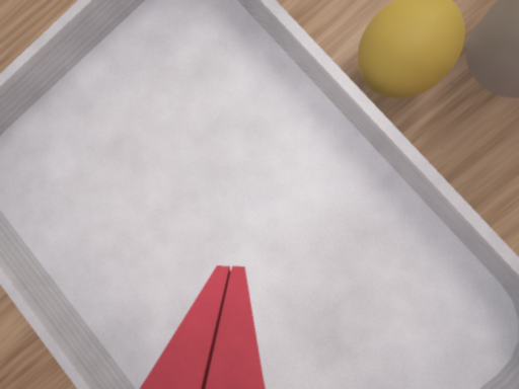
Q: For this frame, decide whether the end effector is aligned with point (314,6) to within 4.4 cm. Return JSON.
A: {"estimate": false}
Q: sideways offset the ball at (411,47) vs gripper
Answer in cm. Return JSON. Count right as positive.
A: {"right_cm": 6.4}
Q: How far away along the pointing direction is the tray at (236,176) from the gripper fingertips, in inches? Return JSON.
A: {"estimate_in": 2.3}
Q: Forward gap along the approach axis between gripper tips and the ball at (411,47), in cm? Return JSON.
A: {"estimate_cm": 4.7}
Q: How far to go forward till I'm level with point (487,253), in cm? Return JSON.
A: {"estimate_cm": 2.6}
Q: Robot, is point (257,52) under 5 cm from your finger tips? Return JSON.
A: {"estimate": false}
